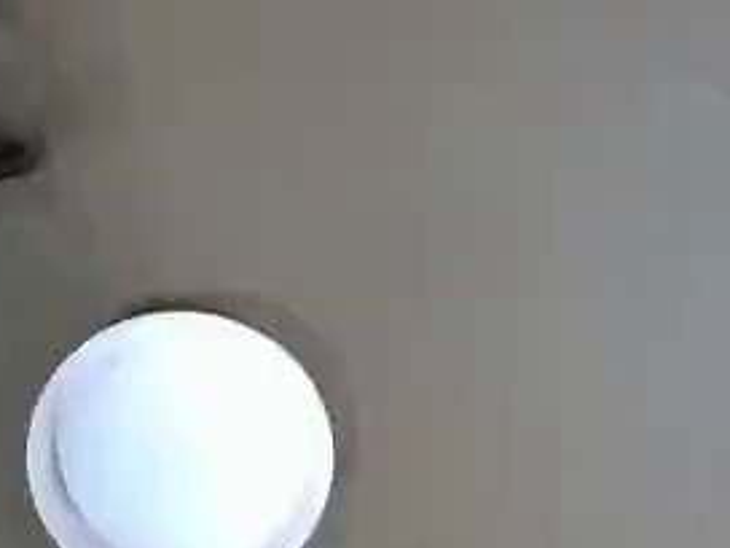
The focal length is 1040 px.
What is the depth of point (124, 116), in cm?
61.0
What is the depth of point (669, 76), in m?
0.62
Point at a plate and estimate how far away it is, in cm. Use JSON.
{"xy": [181, 449], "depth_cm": 64.5}
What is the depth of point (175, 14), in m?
0.60
